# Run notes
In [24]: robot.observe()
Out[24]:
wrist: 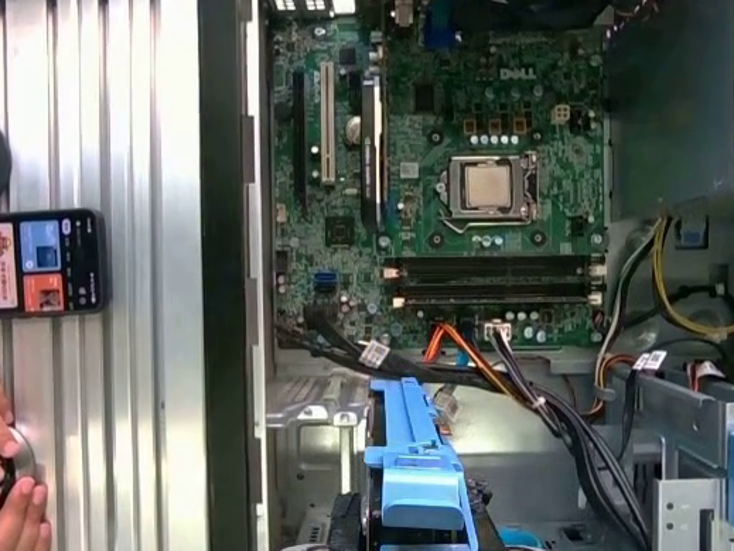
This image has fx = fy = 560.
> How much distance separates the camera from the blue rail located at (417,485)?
The distance between the camera and the blue rail located at (417,485) comes out to 120 mm.
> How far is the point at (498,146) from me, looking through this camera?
The point at (498,146) lies at roughly 413 mm from the camera.
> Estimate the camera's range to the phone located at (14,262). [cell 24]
The image puts the phone located at (14,262) at a depth of 424 mm.
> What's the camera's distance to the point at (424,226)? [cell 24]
The point at (424,226) sits 413 mm from the camera.
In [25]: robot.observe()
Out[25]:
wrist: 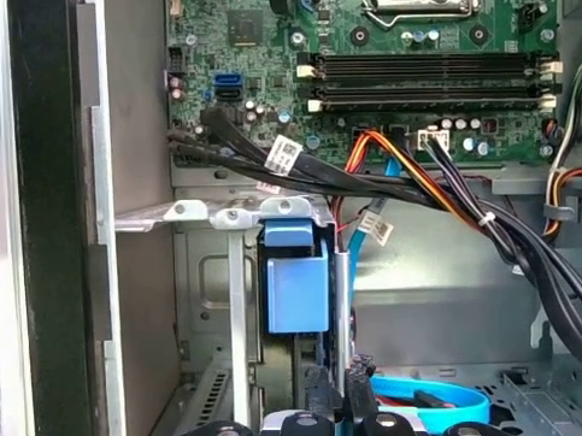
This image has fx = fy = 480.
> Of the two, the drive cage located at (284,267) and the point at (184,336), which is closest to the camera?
Looking at the drive cage located at (284,267) and the point at (184,336), what sits nearer the lens is the drive cage located at (284,267).
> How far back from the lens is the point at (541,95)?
Seen from the camera, the point at (541,95) lies at a depth of 278 mm.
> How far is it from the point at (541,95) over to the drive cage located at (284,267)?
From the point at (541,95) to the drive cage located at (284,267) it is 210 mm.
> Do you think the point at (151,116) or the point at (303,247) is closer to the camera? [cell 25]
Of the point at (151,116) and the point at (303,247), the shallower in depth is the point at (303,247).
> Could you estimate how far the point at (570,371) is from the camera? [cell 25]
The camera sees the point at (570,371) at a depth of 295 mm.
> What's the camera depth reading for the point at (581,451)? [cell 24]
The point at (581,451) is at a depth of 333 mm.
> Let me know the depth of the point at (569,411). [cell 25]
The depth of the point at (569,411) is 282 mm.
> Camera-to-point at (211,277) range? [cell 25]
Along the camera's viewing axis, the point at (211,277) is 325 mm out.
